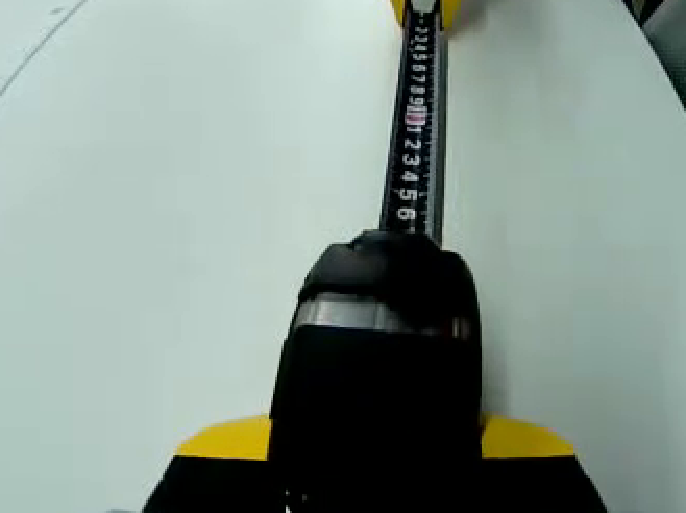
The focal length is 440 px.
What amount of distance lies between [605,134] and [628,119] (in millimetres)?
27

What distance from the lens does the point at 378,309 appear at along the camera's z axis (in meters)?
0.087

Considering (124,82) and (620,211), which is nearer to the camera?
(620,211)

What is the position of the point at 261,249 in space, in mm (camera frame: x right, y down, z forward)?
(-37, -3, 198)

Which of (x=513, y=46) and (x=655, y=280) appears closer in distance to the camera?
(x=655, y=280)

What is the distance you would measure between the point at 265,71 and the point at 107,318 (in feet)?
0.579

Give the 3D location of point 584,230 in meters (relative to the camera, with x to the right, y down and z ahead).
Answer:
(0.115, -0.011, 0.188)

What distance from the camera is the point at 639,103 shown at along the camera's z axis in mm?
229

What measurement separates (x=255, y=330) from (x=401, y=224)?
7.8 centimetres

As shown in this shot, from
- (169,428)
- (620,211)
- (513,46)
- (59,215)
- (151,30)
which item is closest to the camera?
(169,428)

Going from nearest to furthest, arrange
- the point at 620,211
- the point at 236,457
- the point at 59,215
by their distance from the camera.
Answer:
the point at 236,457, the point at 620,211, the point at 59,215

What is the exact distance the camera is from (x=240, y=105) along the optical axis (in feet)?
0.815

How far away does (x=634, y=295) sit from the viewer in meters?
0.169

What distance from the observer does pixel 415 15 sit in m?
0.266

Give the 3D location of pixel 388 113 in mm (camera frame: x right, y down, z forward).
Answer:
(24, -79, 234)

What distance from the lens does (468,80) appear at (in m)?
0.245

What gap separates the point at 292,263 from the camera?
19.3 cm

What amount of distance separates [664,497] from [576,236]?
0.129 m

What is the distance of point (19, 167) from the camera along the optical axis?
0.805ft

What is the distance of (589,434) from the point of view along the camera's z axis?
0.471 ft

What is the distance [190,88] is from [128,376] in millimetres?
184

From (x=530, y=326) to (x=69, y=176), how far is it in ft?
0.879
